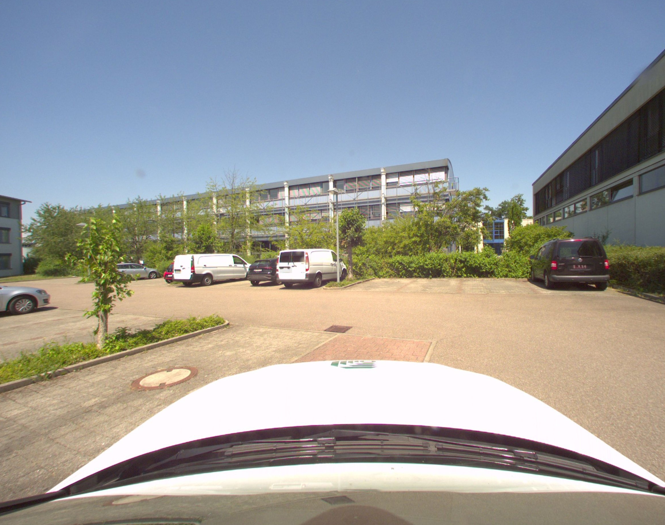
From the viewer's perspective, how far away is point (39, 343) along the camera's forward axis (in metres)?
6.36

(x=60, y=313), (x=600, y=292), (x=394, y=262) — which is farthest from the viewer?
(x=394, y=262)

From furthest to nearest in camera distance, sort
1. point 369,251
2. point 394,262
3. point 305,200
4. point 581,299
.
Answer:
point 305,200 → point 369,251 → point 394,262 → point 581,299

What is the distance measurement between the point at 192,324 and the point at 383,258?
498 inches

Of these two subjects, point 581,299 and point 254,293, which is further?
point 254,293

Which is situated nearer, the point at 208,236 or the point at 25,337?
the point at 25,337

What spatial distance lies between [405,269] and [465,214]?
5.60 metres

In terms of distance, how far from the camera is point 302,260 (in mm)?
12979

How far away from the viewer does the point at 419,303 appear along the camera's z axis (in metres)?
8.34

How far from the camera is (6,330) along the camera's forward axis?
7822mm

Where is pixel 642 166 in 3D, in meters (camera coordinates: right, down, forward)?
(14.51, -4.42, 11.94)

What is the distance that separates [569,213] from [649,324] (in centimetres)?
2326

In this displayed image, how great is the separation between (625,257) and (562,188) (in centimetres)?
1885

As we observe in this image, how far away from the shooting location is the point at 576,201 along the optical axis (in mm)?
19911

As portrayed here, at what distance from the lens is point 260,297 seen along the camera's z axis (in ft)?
37.2

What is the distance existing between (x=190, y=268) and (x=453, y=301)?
46.0 ft

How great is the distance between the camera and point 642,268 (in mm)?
8056

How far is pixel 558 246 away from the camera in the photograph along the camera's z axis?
9525 mm

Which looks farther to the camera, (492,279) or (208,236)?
(208,236)

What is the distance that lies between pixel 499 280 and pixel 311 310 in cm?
983

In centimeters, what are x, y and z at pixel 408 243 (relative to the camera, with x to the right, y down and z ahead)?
(465, -114, 1651)

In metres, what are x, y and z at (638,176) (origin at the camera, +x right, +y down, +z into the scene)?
(14.75, -4.09, 12.34)

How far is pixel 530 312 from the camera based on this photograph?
21.1 ft
